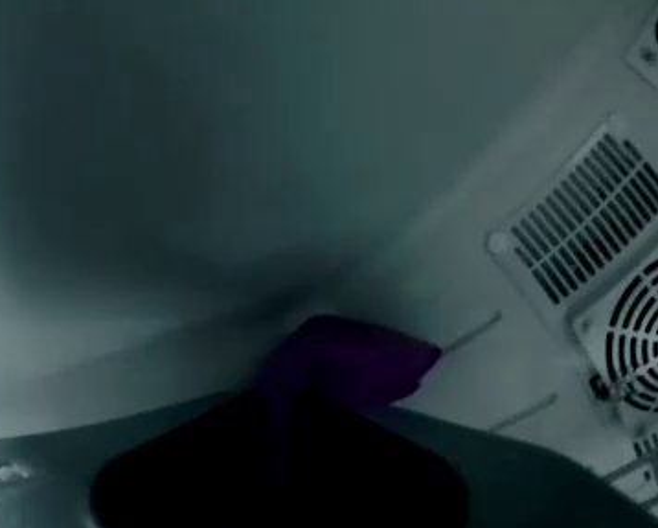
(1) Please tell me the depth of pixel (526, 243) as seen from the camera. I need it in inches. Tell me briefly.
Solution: About 5.5 inches from the camera.
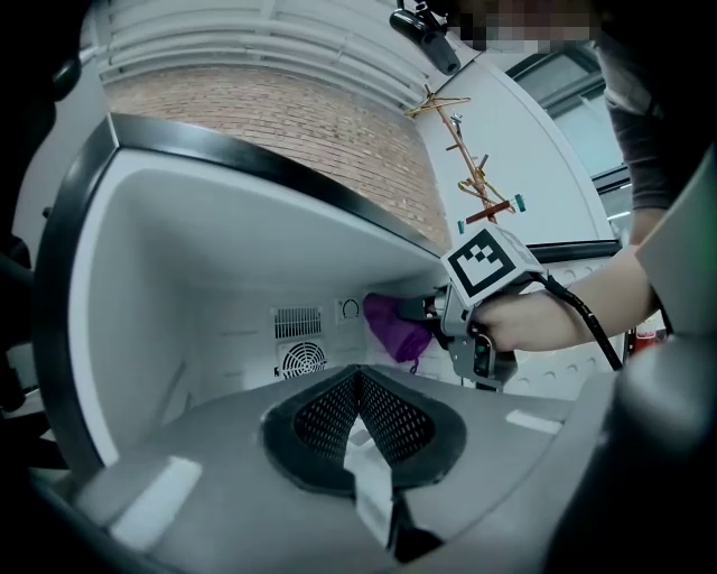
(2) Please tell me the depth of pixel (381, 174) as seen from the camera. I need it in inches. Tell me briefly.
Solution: About 41.7 inches from the camera.
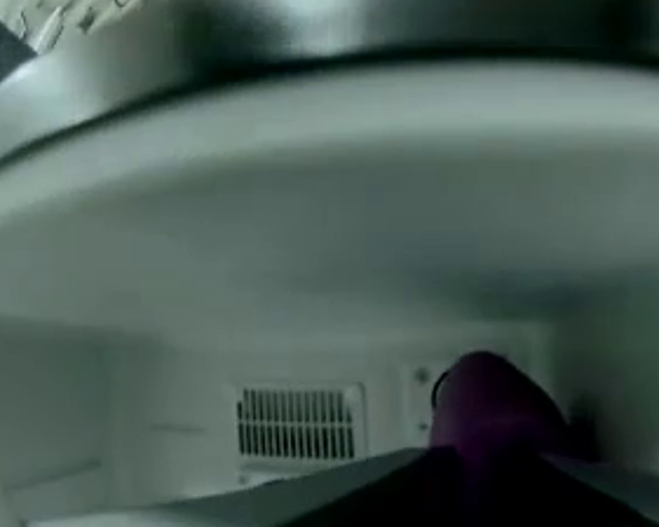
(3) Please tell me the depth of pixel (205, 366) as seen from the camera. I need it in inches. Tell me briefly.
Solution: About 11.3 inches from the camera.
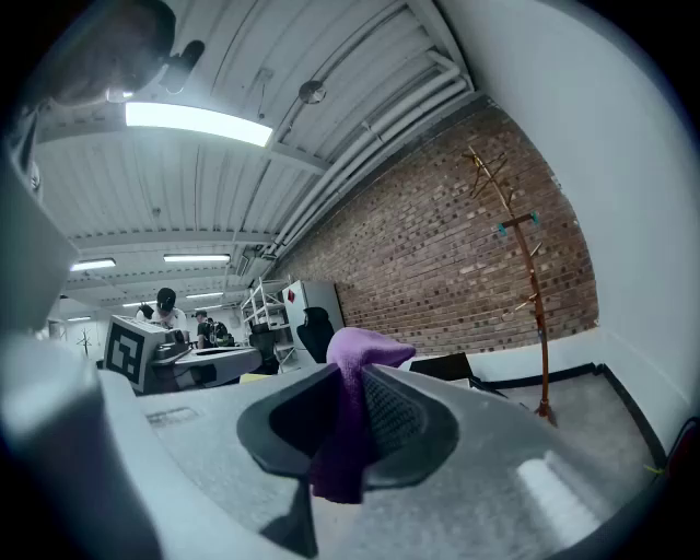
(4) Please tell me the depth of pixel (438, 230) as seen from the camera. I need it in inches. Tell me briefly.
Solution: About 53.0 inches from the camera.
